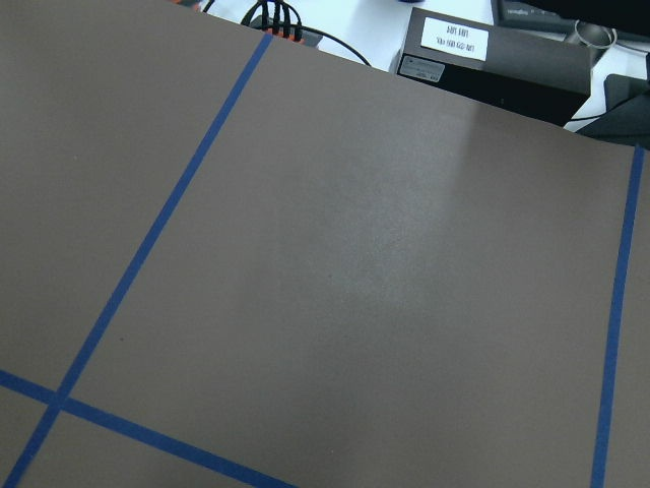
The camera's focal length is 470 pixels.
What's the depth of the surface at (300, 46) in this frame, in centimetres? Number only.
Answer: 46
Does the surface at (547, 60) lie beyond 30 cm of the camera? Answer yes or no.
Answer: Yes.
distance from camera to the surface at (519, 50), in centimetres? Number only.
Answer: 50
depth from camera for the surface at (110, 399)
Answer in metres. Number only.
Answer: 0.35
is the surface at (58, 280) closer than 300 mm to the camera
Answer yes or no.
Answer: No.
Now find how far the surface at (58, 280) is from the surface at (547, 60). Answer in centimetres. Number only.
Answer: 51
